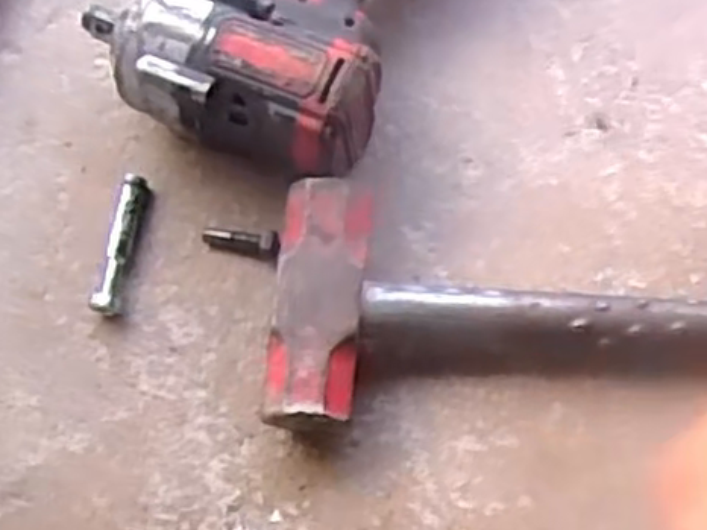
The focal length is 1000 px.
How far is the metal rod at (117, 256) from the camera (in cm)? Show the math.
Edges: (142, 176), (102, 319)
Actual span ≈ 7.0 cm
Apparent span = √((142 - 102)² + (319 - 176)²) = 148 px
Depth = focal length · actual span / apparent span = 1000 · 7.0 / 148 = 47.3 cm
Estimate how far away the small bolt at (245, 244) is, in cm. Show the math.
Edges: (202, 242), (279, 246)
Actual span ≈ 3.6 cm
Apparent span = √((279 - 202)² + (246 - 242)²) = 77 px
Depth = focal length · actual span / apparent span = 1000 · 3.6 / 77 = 46.8 cm
